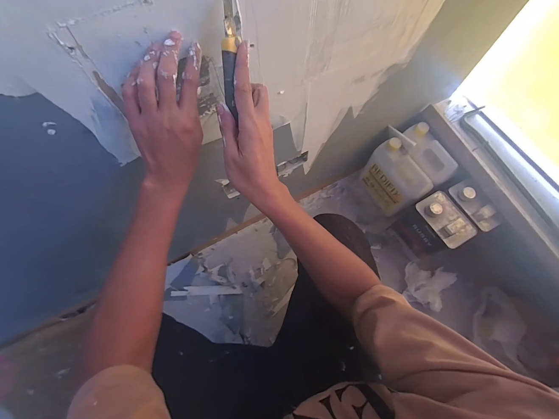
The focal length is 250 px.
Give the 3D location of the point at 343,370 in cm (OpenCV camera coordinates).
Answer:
(12.1, 30.2, 46.4)

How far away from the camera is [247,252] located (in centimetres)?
91.9

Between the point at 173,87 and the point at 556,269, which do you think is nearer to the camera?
the point at 173,87

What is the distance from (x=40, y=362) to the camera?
2.668 feet

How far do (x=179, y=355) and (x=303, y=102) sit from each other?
1.823 feet

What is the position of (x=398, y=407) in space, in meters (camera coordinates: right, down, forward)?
(0.124, 0.207, 0.257)

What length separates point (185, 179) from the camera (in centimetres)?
35.8

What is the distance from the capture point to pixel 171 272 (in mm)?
887

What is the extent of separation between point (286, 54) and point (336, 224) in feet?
1.228

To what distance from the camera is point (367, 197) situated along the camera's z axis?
0.969 m

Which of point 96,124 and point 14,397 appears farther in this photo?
point 14,397

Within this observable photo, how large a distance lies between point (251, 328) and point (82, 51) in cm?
81.9

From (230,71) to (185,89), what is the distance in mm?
57

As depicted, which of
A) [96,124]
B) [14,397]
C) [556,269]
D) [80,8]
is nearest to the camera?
[80,8]

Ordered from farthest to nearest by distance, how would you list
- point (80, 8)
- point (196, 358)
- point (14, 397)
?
1. point (14, 397)
2. point (196, 358)
3. point (80, 8)

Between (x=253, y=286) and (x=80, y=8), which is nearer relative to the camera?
(x=80, y=8)

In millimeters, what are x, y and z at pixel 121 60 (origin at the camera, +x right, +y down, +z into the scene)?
(-181, -171, 283)

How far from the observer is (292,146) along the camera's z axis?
2.065 feet

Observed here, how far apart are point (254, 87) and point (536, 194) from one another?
0.825 m

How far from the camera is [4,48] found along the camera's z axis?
0.227 meters

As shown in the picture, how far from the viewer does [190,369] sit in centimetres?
46.9

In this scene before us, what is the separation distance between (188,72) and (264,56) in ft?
0.431

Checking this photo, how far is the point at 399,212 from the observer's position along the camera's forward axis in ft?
2.700
